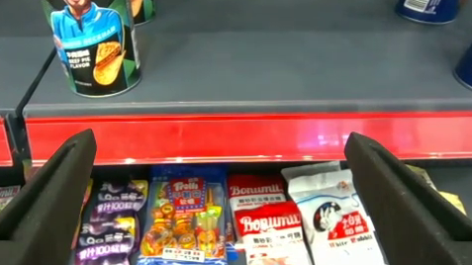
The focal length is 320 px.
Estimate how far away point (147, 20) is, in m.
0.385
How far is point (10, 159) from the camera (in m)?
0.277
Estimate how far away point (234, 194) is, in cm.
68.9
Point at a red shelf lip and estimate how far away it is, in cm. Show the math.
Position in the image: (290, 136)
Edges: (270, 113), (271, 160)
Size in pixels = sqrt((271 - 270)^2 + (160 - 113)^2) = 47 px
Real size ≈ 3.8 cm
Distance from the camera = focal length * real size / size in pixels = 320 * 3.8 / 47 = 25.9 cm
